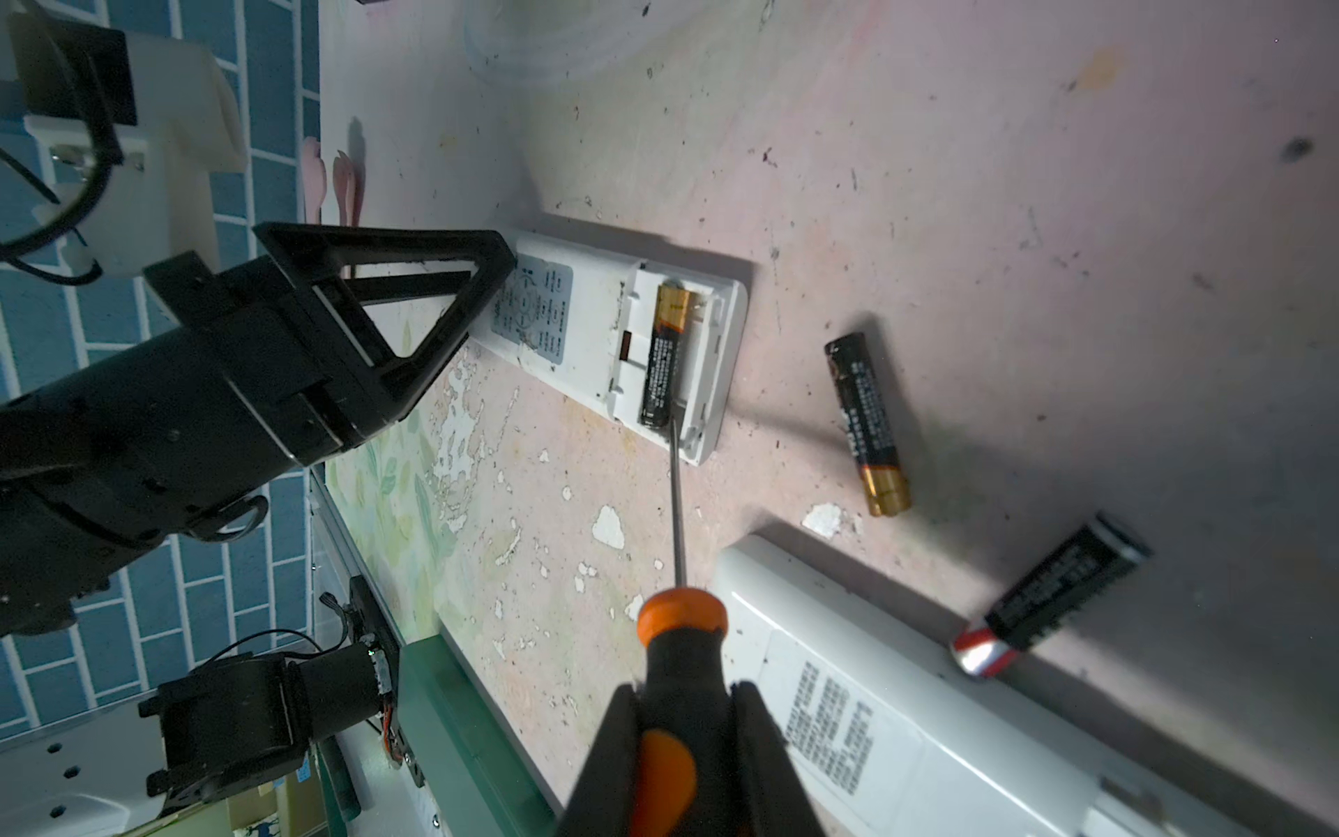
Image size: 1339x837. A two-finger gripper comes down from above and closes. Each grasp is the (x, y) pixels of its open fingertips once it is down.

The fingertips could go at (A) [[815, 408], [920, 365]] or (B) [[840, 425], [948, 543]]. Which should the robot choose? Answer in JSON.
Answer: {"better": "A", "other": "finger_hits_object"}

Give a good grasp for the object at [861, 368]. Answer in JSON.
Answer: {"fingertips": [[817, 439], [941, 404]]}

